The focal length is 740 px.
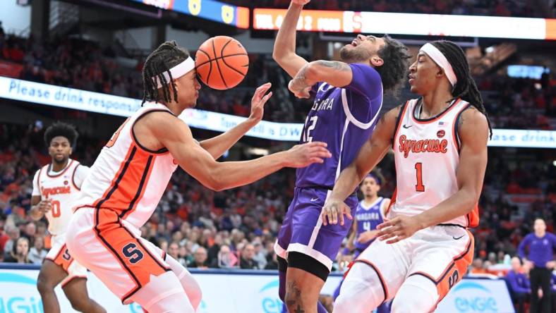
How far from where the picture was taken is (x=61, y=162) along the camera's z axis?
8.20 metres

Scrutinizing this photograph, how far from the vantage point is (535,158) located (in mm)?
32688

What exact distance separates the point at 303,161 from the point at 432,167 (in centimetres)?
98

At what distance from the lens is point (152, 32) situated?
29.7 m

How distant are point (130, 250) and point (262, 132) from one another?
21606 mm

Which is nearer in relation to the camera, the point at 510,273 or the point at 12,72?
the point at 510,273

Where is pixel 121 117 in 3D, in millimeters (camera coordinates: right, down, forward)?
(-5392, -1345, 25578)

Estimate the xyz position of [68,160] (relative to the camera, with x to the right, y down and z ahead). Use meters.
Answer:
(-2.34, 0.04, 8.34)

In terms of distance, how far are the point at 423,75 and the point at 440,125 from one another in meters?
0.40

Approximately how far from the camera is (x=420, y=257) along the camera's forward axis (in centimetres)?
450

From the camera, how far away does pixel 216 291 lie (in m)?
10.3

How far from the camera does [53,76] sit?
21.6 metres

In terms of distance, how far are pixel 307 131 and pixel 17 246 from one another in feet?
27.3

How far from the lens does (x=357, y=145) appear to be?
496 centimetres

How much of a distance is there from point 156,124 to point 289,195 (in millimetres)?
22931

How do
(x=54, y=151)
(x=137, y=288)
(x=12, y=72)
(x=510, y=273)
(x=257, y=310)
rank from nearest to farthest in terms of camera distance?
(x=137, y=288) → (x=54, y=151) → (x=257, y=310) → (x=510, y=273) → (x=12, y=72)

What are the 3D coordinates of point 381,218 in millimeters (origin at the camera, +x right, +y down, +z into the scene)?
(1381, 825, 9953)

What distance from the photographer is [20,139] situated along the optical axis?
22.3 m

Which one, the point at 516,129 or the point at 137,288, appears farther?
the point at 516,129

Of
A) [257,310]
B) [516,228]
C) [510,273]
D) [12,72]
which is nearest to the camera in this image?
[257,310]

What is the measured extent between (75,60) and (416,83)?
20882 mm

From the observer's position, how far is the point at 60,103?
20.5 meters

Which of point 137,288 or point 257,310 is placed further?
point 257,310
